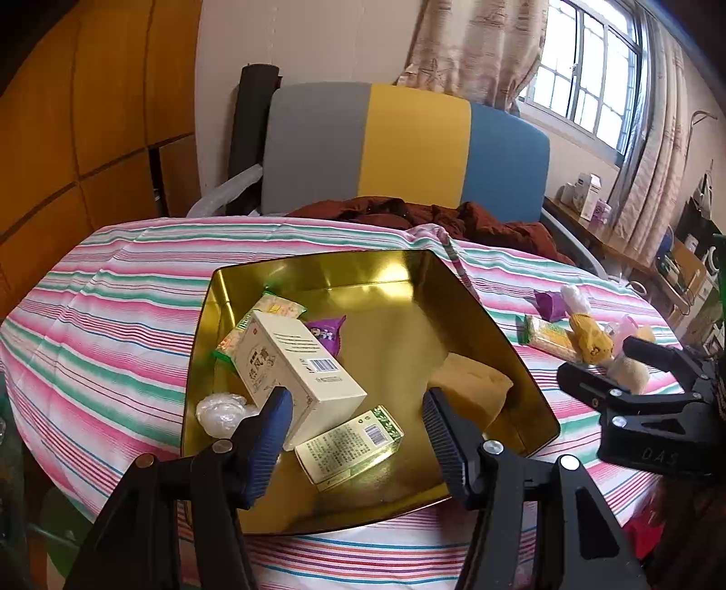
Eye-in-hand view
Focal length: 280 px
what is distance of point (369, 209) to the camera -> Around 696 mm.
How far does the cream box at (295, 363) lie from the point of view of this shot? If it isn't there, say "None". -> Around 176 mm.
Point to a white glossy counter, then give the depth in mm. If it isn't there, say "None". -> None
